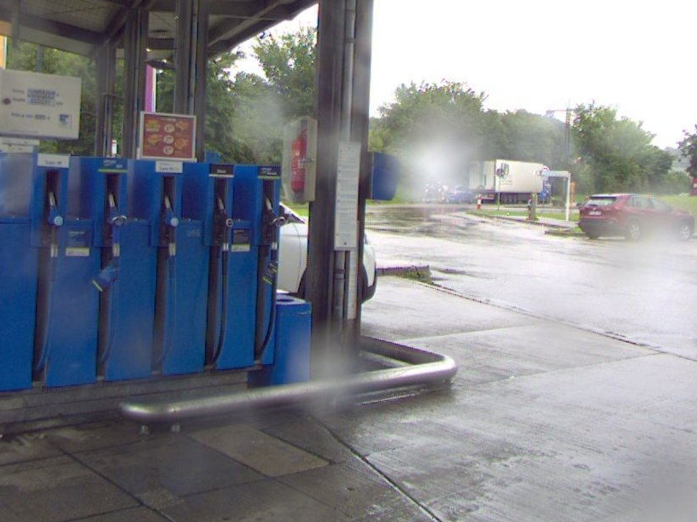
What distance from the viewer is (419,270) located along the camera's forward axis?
13987mm

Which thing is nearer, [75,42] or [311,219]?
[311,219]

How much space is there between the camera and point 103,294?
491 centimetres

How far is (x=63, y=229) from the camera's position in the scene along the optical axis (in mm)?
4749

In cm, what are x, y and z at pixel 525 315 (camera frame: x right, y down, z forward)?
(186, 55, 975)

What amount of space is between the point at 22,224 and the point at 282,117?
246 centimetres

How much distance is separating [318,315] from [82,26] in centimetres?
1801

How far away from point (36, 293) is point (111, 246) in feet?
1.71

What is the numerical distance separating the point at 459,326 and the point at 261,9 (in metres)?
12.5

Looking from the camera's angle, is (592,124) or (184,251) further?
(592,124)

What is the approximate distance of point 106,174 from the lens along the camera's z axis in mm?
4943

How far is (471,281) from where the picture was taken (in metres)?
13.0

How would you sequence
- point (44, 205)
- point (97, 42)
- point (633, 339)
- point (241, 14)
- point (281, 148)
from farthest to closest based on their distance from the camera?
point (97, 42) → point (241, 14) → point (633, 339) → point (281, 148) → point (44, 205)

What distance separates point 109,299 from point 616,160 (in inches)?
3312

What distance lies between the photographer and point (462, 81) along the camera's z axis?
8008 cm

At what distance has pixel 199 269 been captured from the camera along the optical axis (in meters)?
5.43

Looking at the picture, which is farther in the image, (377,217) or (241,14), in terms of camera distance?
(241,14)

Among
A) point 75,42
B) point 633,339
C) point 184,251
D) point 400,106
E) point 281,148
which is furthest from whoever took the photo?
point 400,106

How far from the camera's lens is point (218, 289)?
18.0 ft

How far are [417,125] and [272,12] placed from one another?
57.6 meters

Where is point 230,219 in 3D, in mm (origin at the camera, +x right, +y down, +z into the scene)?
(-793, -262, 5574)

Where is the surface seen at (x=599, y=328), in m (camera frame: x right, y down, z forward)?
(2.45, 0.63, 9.15)

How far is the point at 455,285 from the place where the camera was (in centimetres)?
1260
